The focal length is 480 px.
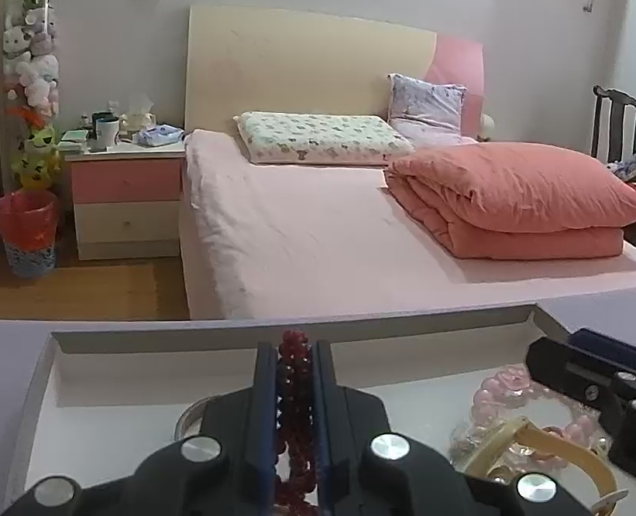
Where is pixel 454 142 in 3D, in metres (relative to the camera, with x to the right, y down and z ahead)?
(0.632, -0.526, 2.090)

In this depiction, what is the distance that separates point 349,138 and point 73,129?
1.192 metres

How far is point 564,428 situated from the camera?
25.1 centimetres

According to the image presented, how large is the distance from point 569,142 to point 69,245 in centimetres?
296.2

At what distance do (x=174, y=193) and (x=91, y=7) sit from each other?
0.921 metres

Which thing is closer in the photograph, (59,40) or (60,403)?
(60,403)

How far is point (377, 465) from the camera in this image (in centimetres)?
7.5

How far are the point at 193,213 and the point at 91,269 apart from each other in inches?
23.58

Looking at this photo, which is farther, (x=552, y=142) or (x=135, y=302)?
(x=552, y=142)

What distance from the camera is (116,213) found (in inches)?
68.85

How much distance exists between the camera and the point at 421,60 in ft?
7.071

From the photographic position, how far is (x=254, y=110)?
2.018m

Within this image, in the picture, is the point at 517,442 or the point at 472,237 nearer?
the point at 517,442

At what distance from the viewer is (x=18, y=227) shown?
1519 mm

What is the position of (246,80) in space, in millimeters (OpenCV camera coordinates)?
(-305, -769, 1952)

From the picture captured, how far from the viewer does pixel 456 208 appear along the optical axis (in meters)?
1.220

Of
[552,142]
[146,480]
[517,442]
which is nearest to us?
[146,480]

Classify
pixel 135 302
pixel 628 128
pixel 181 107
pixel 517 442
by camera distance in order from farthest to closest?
pixel 628 128 → pixel 181 107 → pixel 135 302 → pixel 517 442

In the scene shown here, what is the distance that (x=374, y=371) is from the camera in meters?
0.288

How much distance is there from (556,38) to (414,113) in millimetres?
1240

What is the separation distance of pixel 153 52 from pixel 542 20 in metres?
2.164

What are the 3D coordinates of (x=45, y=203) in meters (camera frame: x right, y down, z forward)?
(-1.079, -0.209, 1.662)

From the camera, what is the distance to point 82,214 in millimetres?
1710
